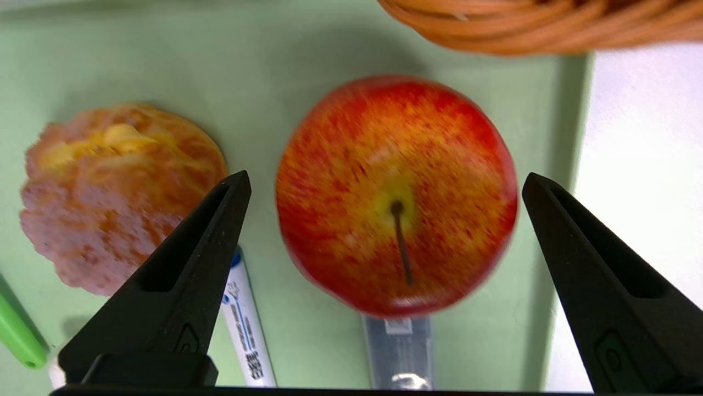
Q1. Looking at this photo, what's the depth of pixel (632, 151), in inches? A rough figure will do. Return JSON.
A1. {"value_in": 6}

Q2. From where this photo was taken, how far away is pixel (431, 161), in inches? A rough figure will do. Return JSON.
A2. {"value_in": 4}

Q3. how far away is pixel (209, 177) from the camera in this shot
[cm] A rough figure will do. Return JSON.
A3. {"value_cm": 14}

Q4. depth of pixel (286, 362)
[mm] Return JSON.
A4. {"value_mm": 212}

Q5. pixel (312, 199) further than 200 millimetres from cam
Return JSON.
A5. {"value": false}

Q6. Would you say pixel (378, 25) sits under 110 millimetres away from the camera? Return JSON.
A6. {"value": false}

